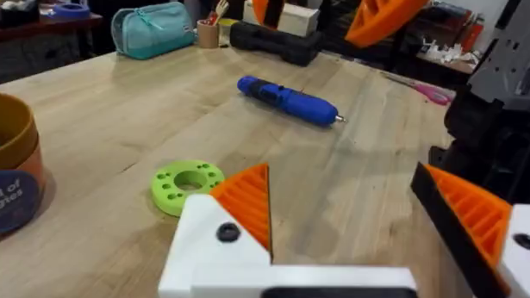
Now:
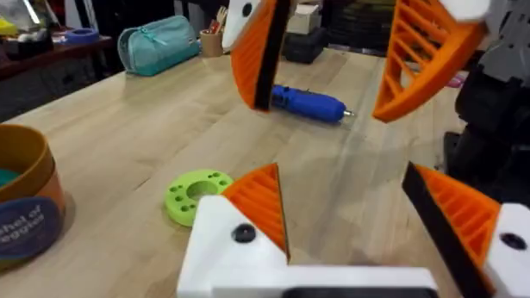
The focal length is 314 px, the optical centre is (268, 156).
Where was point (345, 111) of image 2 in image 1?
[337, 116]
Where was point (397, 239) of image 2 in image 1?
[380, 244]
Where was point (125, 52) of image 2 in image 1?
[119, 33]
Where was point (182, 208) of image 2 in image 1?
[168, 197]
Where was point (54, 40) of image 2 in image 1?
[42, 11]
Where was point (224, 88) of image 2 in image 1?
[218, 80]
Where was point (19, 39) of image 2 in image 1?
[3, 6]
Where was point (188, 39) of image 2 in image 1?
[184, 27]
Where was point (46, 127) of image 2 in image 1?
[30, 100]
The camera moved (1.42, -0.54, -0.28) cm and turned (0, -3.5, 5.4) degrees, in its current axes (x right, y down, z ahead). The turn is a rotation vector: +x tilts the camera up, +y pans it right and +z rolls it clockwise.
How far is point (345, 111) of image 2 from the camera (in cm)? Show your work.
Match in image 1: (337, 116)
Lens distortion: small
Corrected for the turn = (337, 116) rotated by (0, 3.5, -5.4) degrees = (353, 108)
Shift in x = 353 − 345 = 8 px, too small to triangulate
Depth ≈ 57.8 cm
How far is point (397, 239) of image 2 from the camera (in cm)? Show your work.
Match in image 1: (380, 244)
Lens distortion: small
Corrected for the turn = (380, 244) rotated by (0, 3.5, -5.4) degrees = (410, 234)
Shift in x = 410 − 397 = 13 px
Pixels from centre = 410 − 268 = 142 px
Depth = (focal length × move right − pixels from centre × move ahead) / shift = (314 × 1.42 − 142 × (-0.28)) / 13 = (445.88 − (-39.76)) / 13 = 485.64 / 13 = 37.4 cm
